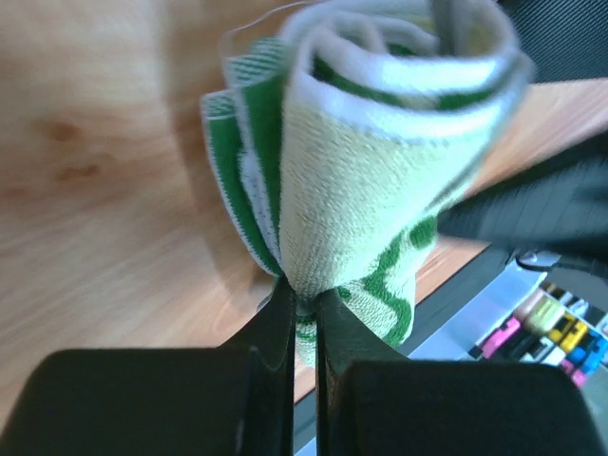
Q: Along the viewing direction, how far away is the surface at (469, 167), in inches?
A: about 3.8 in
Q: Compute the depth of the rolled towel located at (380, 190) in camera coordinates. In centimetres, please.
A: about 9.2 cm
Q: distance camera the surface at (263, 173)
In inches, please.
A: about 4.1 in
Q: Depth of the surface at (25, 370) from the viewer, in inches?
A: about 4.7 in
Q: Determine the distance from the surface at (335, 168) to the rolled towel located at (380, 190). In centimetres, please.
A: about 1.3 cm
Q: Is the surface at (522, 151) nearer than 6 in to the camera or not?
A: no
